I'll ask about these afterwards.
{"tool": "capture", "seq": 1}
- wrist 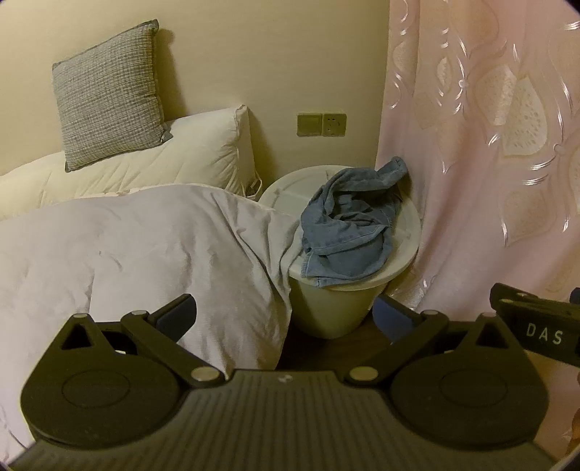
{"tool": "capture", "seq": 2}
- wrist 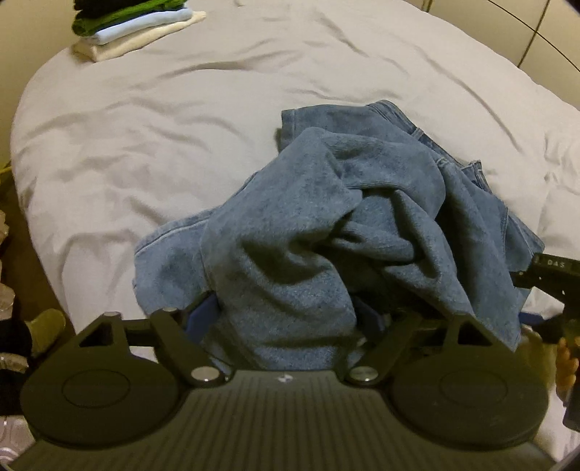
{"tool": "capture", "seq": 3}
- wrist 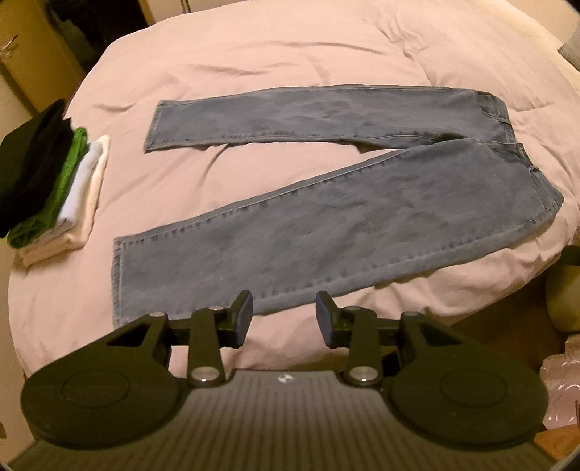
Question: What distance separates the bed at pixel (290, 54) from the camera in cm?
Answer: 64.0 cm

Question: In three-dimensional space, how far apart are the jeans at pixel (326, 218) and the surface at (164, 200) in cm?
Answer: 29.2 cm

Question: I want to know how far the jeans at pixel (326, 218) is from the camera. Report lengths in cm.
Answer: 40.3 cm

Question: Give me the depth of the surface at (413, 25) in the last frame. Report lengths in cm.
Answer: 63.0 cm

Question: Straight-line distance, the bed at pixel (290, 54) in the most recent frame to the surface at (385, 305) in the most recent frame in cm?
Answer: 68.1 cm

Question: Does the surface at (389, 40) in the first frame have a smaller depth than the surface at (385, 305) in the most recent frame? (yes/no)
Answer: no

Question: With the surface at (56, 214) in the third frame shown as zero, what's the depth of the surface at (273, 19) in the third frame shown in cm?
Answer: 39.1 cm

